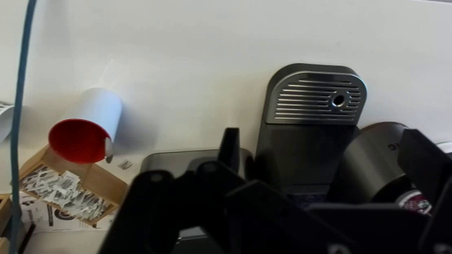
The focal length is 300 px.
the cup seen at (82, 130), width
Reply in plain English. Close to 3.4 inches.
